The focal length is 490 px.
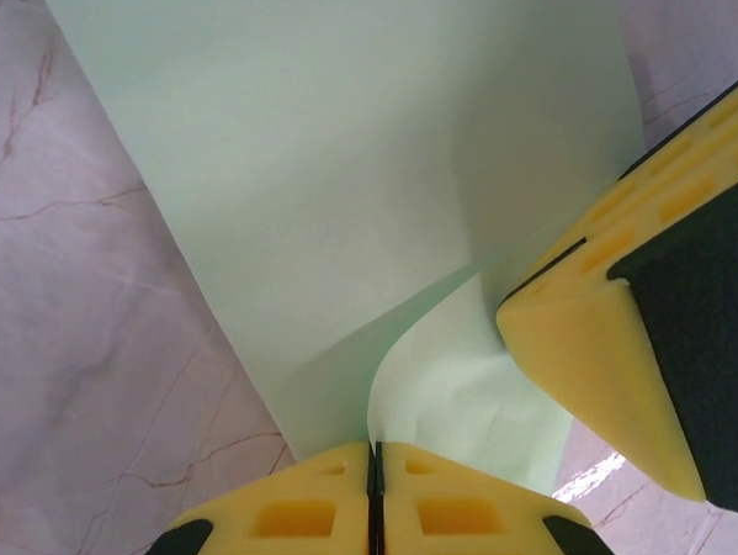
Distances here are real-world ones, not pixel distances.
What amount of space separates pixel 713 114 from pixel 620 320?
4.9cm

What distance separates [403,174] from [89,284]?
5.5 cm

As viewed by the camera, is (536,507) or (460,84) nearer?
(536,507)

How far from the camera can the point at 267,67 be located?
7.9 cm

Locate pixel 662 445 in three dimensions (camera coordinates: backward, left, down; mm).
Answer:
(-63, -39, 22)

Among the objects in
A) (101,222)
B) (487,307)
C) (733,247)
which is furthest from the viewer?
(487,307)

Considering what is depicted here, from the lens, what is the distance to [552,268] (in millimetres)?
84

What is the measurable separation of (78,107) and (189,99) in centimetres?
1.6

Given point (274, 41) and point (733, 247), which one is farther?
point (274, 41)

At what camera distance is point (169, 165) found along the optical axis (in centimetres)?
7.7

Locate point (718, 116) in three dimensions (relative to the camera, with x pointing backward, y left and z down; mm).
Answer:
(-80, -59, -27)

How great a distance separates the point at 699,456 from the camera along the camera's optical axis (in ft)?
0.200

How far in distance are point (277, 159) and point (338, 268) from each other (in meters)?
0.021

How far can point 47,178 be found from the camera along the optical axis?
0.072 m

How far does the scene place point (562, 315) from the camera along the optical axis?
0.069 metres

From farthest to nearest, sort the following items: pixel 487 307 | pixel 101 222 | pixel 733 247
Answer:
pixel 487 307 > pixel 101 222 > pixel 733 247

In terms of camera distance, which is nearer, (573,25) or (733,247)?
(733,247)

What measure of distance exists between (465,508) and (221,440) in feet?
0.141

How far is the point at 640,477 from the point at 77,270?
0.426 feet

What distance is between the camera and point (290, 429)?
0.088m

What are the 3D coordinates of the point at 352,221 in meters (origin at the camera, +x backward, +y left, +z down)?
(-0.086, 0.003, -0.010)

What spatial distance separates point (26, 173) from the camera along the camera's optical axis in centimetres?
7.2

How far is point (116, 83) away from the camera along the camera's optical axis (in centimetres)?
7.3
